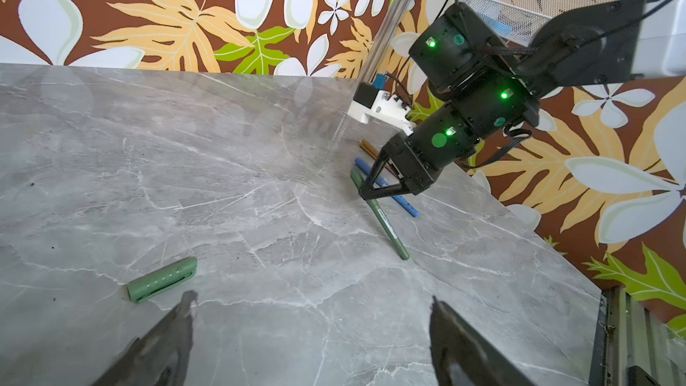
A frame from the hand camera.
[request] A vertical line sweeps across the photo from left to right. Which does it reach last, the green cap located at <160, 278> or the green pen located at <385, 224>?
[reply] The green pen
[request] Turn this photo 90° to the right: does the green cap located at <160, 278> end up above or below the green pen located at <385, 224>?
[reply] Above
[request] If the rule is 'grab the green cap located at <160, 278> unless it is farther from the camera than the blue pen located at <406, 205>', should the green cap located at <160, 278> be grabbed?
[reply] Yes
